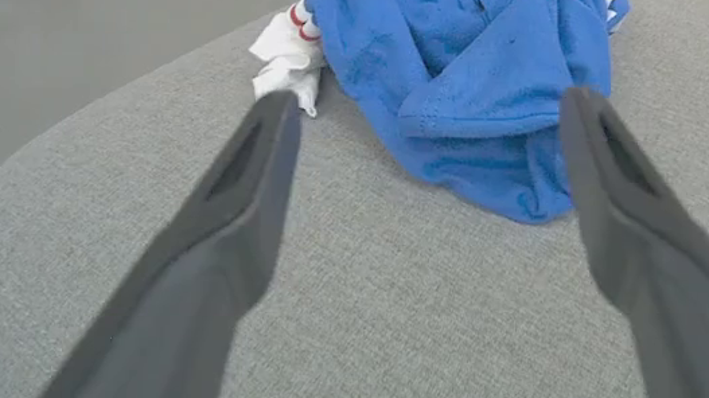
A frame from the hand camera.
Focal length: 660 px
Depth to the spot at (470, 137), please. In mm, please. about 291 mm
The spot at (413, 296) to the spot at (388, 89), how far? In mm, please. about 95 mm
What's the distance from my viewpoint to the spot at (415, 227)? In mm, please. about 291 mm
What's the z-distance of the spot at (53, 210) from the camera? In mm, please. about 329 mm
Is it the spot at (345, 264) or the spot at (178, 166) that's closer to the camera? the spot at (345, 264)
